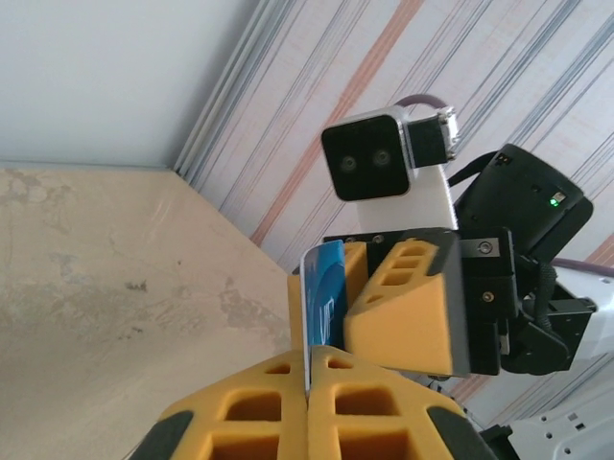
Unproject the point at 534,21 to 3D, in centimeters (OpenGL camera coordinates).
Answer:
(38.3, 34.1, -61.2)

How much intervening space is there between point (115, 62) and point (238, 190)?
0.347m

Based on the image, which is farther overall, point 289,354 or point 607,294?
point 607,294

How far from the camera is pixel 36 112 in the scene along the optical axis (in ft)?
2.043

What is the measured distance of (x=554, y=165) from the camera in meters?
0.625

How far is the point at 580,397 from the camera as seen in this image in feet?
1.254

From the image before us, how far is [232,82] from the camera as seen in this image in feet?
2.741

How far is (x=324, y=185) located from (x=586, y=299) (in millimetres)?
559

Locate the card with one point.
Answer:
(324, 286)

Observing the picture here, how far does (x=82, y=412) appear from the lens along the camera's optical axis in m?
0.331

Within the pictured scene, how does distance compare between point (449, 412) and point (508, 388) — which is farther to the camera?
point (508, 388)

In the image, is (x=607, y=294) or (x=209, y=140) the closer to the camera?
(x=607, y=294)

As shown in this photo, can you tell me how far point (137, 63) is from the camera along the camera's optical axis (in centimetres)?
70.7

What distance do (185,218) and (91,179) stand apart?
0.561ft

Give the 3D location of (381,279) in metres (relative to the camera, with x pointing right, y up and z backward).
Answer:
(0.029, -0.019, -0.137)

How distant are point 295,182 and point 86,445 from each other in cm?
59.8

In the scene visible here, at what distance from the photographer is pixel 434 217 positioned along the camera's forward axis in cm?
18.9

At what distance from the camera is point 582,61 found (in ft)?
1.944
